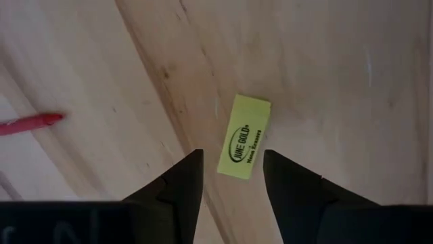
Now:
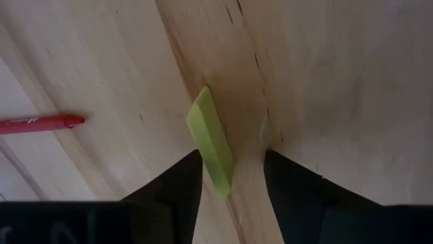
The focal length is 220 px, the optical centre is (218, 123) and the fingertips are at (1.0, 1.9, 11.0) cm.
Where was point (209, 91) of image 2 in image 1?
[169, 79]
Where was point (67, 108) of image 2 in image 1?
[46, 107]
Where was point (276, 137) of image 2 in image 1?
[228, 113]
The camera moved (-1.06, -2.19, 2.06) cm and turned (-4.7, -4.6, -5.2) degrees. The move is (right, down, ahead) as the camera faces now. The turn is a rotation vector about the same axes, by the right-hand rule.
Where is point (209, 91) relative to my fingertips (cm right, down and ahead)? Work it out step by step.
In image 1: (169, 79)
Lens distortion: small
With the camera's turn undone = (169, 79) rotated by (4.7, 4.6, 5.2) degrees = (191, 57)
Shift in y = 57 - 91 = -34 px
Pixels from centre = 57 - 123 = -66 px
Depth = (focal length × move down - pixels from centre × move ahead) / shift = (220 × (-2.19) - (-66) × 2.06) / (-34) = (-481.8 - (-135.96)) / (-34) = -345.84 / (-34) = 10.2 cm
Right of the camera = (x - centre x) × depth / focal length = (209 - 218) × 10.2 / 220 = -0.4 cm
Down from the camera = (y - centre y) × depth / focal length = (91 - 123) × 10.2 / 220 = -1.5 cm
From the fingertips = (right, down, depth) - fingertips = (-0.4, -1.5, 10.2) - (1.0, 1.9, 11.0) = (-1.4, -3.4, -0.8) cm
Between the fingers? no
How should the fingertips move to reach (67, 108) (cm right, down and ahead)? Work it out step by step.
In image 1: (46, 107)
Lens distortion: small
With the camera's turn undone = (46, 107) rotated by (4.7, 4.6, 5.2) degrees = (74, 76)
Shift in y = 76 - 108 = -32 px
Pixels from centre = 76 - 123 = -47 px
Depth = (focal length × move down - pixels from centre × move ahead) / shift = (220 × (-2.19) - (-47) × 2.06) / (-32) = (-481.8 - (-96.82)) / (-32) = -384.98 / (-32) = 12.0 cm
Right of the camera = (x - centre x) × depth / focal length = (67 - 218) × 12.0 / 220 = -8.2 cm
Down from the camera = (y - centre y) × depth / focal length = (108 - 123) × 12.0 / 220 = -0.8 cm
From the fingertips = (right, down, depth) - fingertips = (-8.2, -0.8, 12.0) - (1.0, 1.9, 11.0) = (-9.2, -2.7, 1.0) cm
Between the fingers? no
